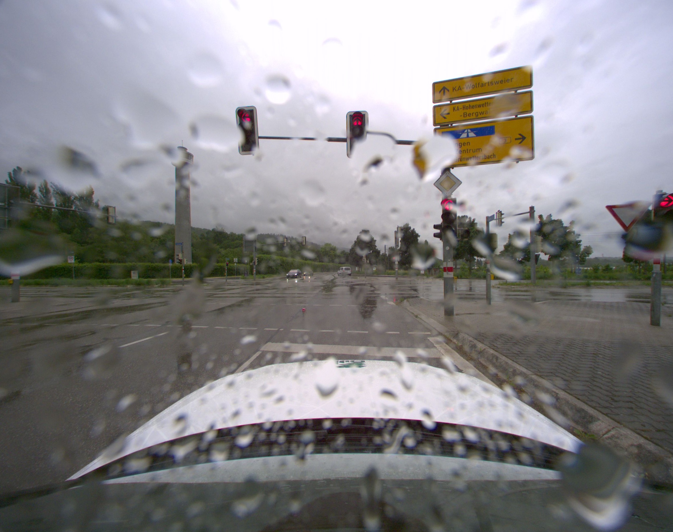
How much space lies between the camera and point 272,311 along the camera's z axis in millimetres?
8748

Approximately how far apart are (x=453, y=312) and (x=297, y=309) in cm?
526

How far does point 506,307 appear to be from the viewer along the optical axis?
346 inches

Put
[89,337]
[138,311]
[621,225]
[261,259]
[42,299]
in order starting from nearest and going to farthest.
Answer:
1. [89,337]
2. [621,225]
3. [138,311]
4. [42,299]
5. [261,259]

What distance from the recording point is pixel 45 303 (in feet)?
41.0

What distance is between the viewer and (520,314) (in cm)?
763

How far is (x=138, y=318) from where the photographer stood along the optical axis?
808 cm

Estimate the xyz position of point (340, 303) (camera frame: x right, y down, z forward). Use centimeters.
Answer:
(-2, 157, 1039)

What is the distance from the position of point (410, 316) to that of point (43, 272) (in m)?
57.9

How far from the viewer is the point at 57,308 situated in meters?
10.7

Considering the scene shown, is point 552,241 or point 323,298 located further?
point 552,241

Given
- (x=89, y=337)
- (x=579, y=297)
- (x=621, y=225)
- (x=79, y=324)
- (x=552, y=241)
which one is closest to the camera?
(x=89, y=337)

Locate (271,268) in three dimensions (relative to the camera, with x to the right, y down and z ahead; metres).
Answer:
(-13.98, 0.83, 50.55)

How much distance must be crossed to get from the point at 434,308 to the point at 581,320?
12.2 feet

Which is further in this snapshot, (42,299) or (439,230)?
(42,299)

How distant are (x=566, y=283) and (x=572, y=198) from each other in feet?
41.6

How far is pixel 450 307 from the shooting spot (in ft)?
29.7

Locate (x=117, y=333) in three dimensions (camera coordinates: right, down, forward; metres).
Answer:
(-5.43, 1.66, 6.11)

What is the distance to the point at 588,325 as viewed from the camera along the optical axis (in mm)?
6184

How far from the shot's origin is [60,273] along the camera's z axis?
39.5 m

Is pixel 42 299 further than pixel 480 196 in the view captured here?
Yes

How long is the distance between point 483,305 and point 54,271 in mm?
58413

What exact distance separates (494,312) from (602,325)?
2.36m
